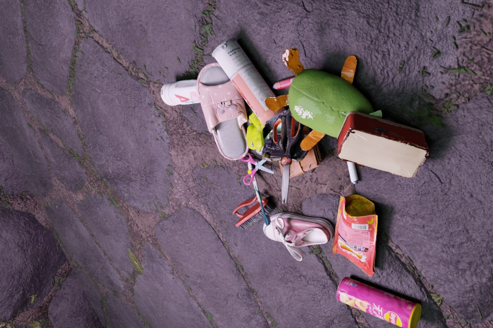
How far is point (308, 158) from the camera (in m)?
1.065
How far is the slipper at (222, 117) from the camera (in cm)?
114.5
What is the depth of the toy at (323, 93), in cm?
92.9
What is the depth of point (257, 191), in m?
1.216
